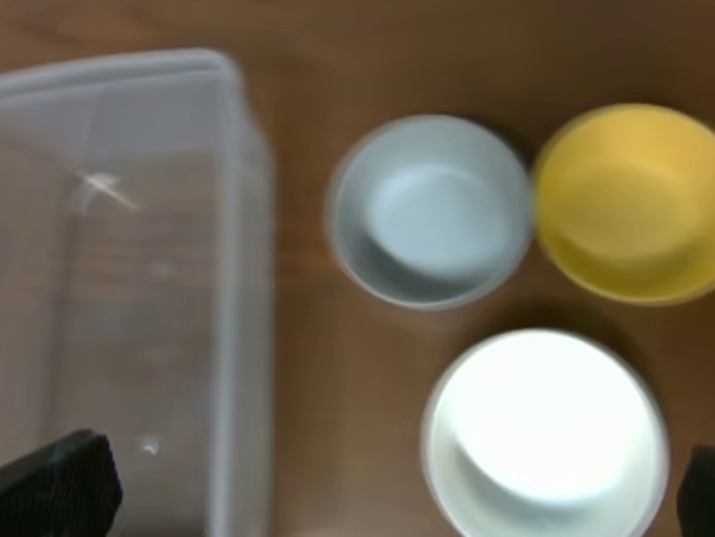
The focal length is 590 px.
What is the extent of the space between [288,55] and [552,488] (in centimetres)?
34.9

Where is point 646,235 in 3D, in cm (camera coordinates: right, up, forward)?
(17.9, 2.0, 35.5)

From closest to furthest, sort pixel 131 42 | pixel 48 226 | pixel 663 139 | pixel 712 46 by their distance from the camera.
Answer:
pixel 663 139 → pixel 712 46 → pixel 48 226 → pixel 131 42

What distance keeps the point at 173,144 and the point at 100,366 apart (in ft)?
0.534

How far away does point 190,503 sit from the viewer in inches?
14.67

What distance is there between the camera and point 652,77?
1.259ft

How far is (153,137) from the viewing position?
418 millimetres

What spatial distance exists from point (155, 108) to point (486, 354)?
10.06 inches

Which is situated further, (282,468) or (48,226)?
(48,226)

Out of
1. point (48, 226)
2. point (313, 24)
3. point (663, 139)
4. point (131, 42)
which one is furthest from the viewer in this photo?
point (131, 42)

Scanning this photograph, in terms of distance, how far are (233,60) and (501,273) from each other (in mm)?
262

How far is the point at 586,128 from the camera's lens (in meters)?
0.352

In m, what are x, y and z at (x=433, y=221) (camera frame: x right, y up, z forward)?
(0.051, 0.031, 0.388)

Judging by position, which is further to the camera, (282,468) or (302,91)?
(302,91)

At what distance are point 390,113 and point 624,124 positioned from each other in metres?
0.156

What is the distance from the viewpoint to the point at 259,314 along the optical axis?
385 mm

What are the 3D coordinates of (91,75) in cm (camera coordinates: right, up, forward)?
(-15.7, 11.5, 35.8)

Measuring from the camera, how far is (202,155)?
0.437 meters

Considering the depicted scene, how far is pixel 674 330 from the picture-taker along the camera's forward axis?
1.114 ft

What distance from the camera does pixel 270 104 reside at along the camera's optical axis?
439mm

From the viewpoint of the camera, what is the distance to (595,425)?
333 mm

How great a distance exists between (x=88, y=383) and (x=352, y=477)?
19.3 centimetres

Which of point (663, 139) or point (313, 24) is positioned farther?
point (313, 24)
